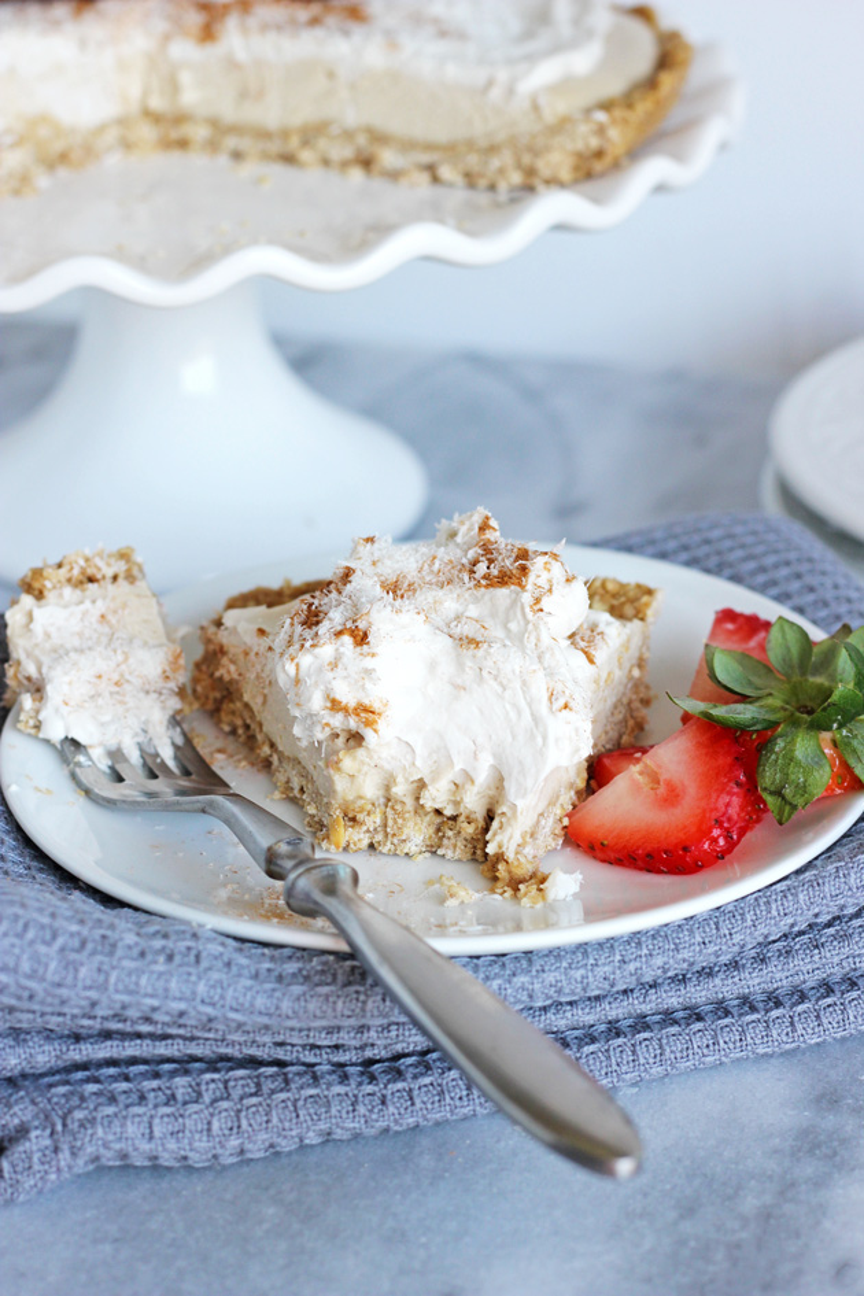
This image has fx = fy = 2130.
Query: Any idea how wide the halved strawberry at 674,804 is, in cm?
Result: Roughly 2.7 centimeters.
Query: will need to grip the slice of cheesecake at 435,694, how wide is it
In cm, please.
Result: Roughly 9.7 centimeters.
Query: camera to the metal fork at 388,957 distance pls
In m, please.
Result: Roughly 0.395 meters.
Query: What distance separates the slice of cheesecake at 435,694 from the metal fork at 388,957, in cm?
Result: Roughly 7.5 centimeters.
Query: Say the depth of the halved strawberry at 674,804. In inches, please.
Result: Roughly 17.7 inches.
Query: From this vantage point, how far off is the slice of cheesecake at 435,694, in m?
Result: Roughly 0.453 meters.
